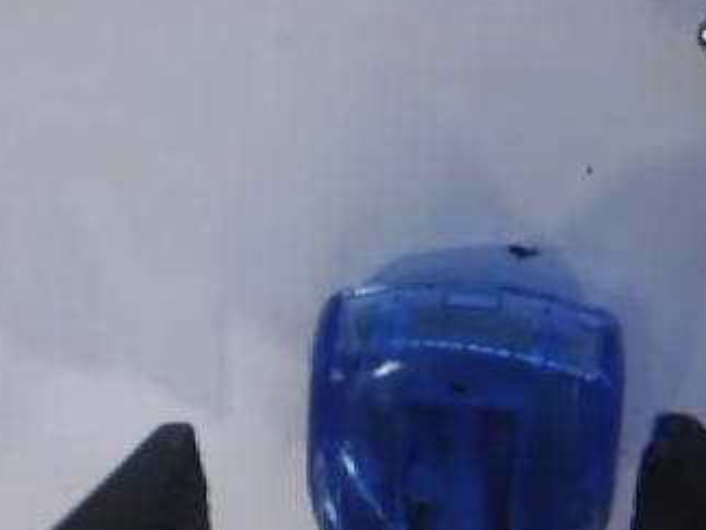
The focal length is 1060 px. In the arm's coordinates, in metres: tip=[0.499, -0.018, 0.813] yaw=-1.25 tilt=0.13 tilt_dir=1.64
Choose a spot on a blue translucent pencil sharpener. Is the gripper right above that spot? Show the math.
Blue translucent pencil sharpener: at (465, 420)
Going straight down, the gripper lands at: (415, 433)
Offset right in the image ≈ 0.006 m
Offset up in the image ≈ 0.002 m
Image right, in the arm's axes = (cos(yaw), sin(yaw)) = (cos(-1.25), sin(-1.25)) = (0.315, -0.949)
Image up, in the arm's axes = (-sin(yaw), cos(yaw)) = (0.949, 0.315)
Move = offset right × image right + offset up × image up = 0.006 × (0.315, -0.949) + 0.002 × (0.949, 0.315) = (0.004, -0.005) m
Goal = tip + move = (0.499, -0.018) + (0.004, -0.005) = (0.503, -0.023) m
Distance to move = √(0.004² + (-0.005)²) = 0.006 m
Lined up (within 0.02 m)? 0.006 < 0.02, so yes
